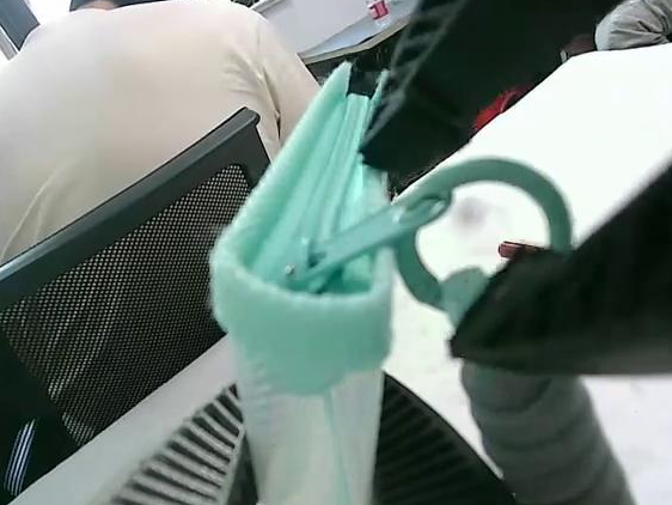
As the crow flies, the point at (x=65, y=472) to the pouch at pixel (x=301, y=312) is 43.8 cm.
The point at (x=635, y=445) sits 23.7 cm from the camera.
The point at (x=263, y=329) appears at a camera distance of 7.9 cm.
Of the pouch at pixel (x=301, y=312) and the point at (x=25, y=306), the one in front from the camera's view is the pouch at pixel (x=301, y=312).
